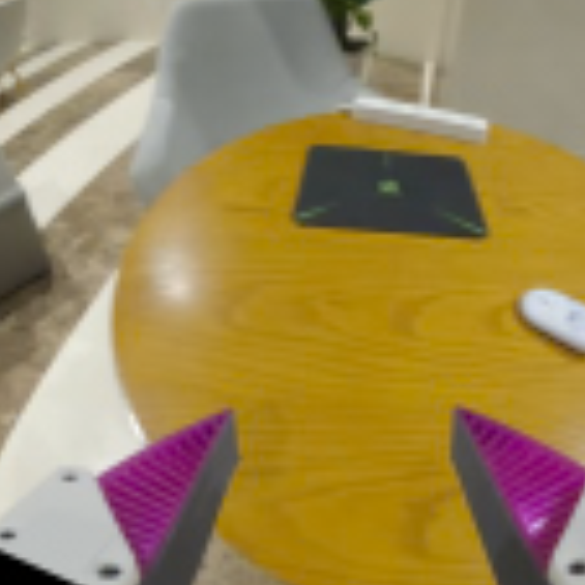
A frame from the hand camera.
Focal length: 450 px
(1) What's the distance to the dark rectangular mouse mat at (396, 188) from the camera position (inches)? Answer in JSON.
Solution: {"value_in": 23.5}
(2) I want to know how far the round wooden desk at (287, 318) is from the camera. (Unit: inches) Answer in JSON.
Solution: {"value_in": 17.4}
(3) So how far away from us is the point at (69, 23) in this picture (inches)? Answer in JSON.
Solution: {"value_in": 150.8}
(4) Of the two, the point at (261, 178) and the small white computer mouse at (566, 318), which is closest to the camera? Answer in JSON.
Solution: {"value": "small white computer mouse at (566, 318)"}
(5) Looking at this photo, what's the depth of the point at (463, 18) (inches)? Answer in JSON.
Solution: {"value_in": 36.9}
